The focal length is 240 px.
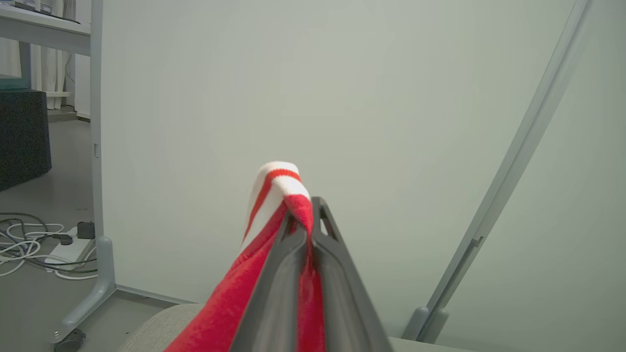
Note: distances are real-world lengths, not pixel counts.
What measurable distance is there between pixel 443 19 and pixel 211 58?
0.501 metres

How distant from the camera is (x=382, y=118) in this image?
1.814ft

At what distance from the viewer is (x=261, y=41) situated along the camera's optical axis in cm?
50.3

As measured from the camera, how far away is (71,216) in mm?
1004

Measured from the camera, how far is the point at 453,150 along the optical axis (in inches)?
22.62

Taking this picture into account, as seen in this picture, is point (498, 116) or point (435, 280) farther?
point (435, 280)

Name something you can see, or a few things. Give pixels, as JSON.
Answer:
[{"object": "thin red-and-white hem", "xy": [274, 191]}]

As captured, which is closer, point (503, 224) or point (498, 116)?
point (498, 116)

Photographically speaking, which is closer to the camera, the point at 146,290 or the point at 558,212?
the point at 558,212

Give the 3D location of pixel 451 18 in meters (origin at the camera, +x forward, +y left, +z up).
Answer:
(0.482, -0.290, 0.356)

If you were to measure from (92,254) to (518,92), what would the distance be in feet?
4.519

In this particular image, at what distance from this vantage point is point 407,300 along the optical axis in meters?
0.721

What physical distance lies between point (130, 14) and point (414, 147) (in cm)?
69.9

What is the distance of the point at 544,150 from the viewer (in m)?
0.570

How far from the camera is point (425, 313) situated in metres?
0.725

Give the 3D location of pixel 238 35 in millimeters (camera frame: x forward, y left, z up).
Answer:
(500, 158, 325)

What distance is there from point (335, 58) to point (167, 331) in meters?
0.587

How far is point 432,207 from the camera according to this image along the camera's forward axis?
62.3cm
